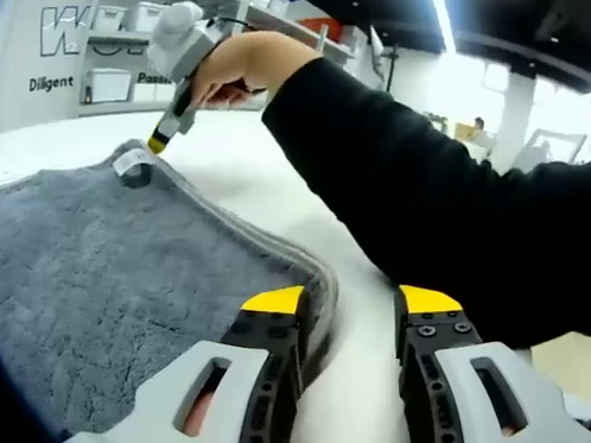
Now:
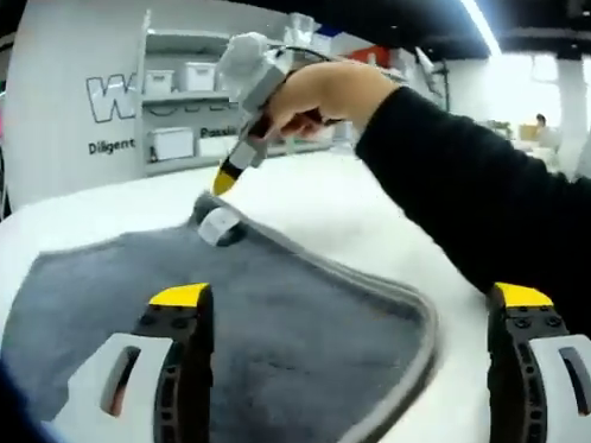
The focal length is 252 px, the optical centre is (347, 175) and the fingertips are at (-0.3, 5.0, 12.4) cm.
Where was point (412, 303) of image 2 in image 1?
[311, 269]
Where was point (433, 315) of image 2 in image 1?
[332, 284]
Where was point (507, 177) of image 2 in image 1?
[423, 160]
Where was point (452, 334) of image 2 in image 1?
[353, 309]
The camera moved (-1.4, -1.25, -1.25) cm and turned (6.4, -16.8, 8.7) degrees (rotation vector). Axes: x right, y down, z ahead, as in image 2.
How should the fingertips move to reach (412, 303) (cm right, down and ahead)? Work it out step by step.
In image 1: (311, 269)
Lens distortion: too large to triangulate
Estimated depth ≈ 15.4 cm
Right of the camera ≈ 4.5 cm
Down from the camera ≈ 8.8 cm
Offset = (right, down, depth) - fingertips = (4.5, 8.8, 15.4) - (-0.3, 5.0, 12.4) = (4.8, 3.8, 3.0) cm
Between the fingers? no
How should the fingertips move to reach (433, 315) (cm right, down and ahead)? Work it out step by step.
In image 1: (332, 284)
Lens distortion: too large to triangulate
Estimated depth ≈ 13.9 cm
Right of the camera ≈ 5.6 cm
Down from the camera ≈ 9.1 cm
Offset = (right, down, depth) - fingertips = (5.6, 9.1, 13.9) - (-0.3, 5.0, 12.4) = (5.9, 4.1, 1.5) cm
Between the fingers? no
